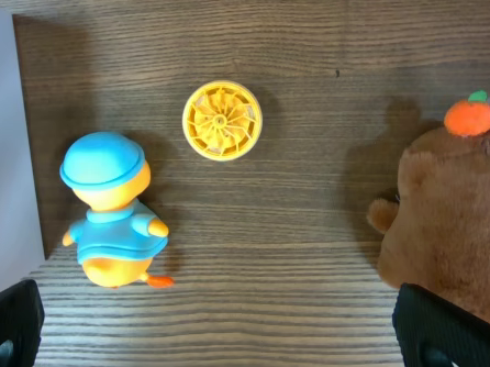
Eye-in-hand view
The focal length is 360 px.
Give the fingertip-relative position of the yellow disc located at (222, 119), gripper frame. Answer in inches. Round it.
right by 0, up by 0 and forward by 6

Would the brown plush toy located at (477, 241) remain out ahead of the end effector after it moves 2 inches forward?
yep

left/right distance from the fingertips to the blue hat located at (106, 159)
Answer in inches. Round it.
left by 3

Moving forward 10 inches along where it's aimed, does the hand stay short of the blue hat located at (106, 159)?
nope

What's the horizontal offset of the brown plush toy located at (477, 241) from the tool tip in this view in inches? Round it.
right by 5

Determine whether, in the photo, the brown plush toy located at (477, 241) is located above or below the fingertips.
above

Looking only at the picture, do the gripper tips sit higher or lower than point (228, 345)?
higher

